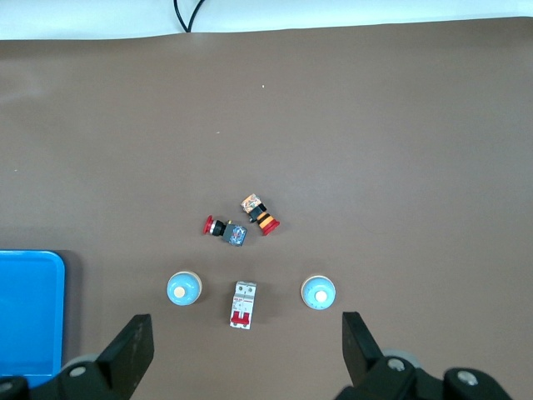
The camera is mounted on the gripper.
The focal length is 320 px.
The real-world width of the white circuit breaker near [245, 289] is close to 3.6 cm.
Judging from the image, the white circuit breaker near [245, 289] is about 7.9 cm long.
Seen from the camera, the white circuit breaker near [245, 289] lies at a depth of 57.8 cm.
